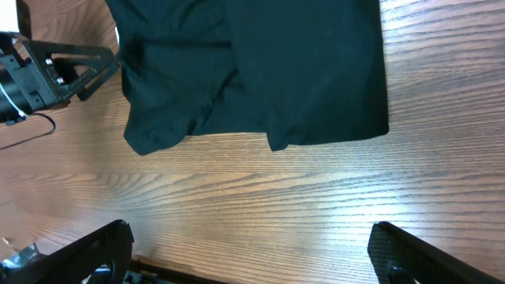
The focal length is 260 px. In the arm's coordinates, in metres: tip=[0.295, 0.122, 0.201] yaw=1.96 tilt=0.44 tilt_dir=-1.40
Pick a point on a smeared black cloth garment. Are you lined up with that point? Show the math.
Smeared black cloth garment: at (239, 65)
Spot straight below the gripper: (330, 118)
Error right in the picture ≈ -0.095 m
Error up in the picture ≈ 0.050 m
Picture right, in the arm's axes = (cos(yaw), sin(yaw)) = (cos(1.96), sin(1.96)) = (-0.379, 0.925)
Picture up, in the arm's axes = (-sin(yaw), cos(yaw)) = (-0.925, -0.379)
Move = error right * picture right + error up * picture up = -0.095 * (-0.379, 0.925) + 0.050 * (-0.925, -0.379) = (-0.010, -0.107) m
New position = tip + move = (0.295, 0.122) + (-0.010, -0.107) = (0.285, 0.015) m
Distance to move = sqrt((-0.010)^2 + (-0.107)^2) = 0.107 m
Lined up (within 0.02 m)? 0.107 >= 0.02, so no
